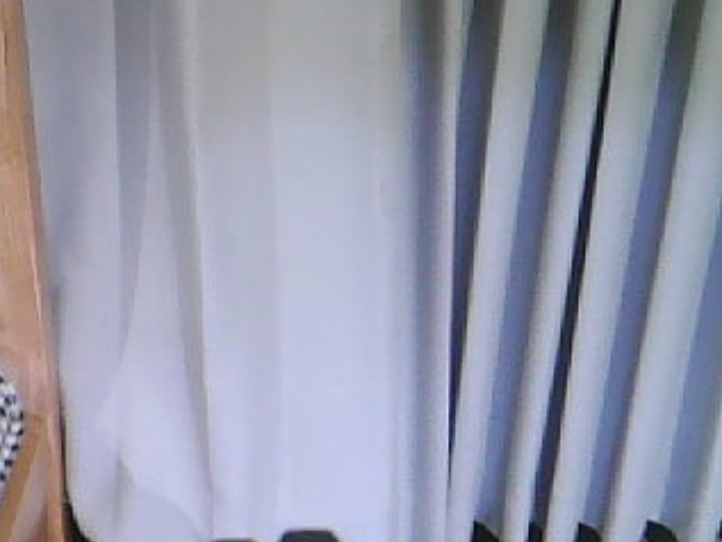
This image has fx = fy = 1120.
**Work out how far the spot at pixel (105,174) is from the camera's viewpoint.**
It's 126.3 centimetres away.

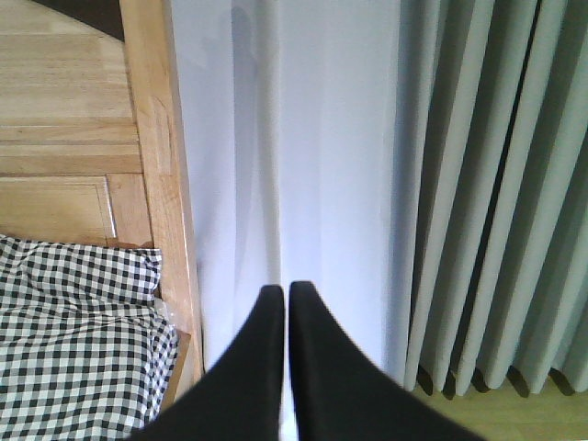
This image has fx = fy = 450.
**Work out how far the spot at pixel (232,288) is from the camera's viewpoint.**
It's 97.8 centimetres away.

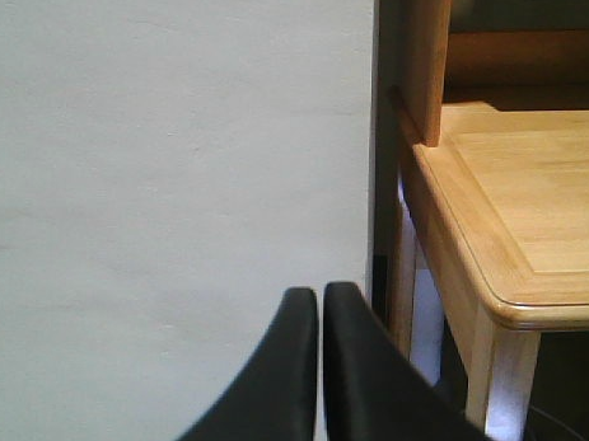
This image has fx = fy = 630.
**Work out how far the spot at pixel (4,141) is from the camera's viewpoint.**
It's 72.1 centimetres away.

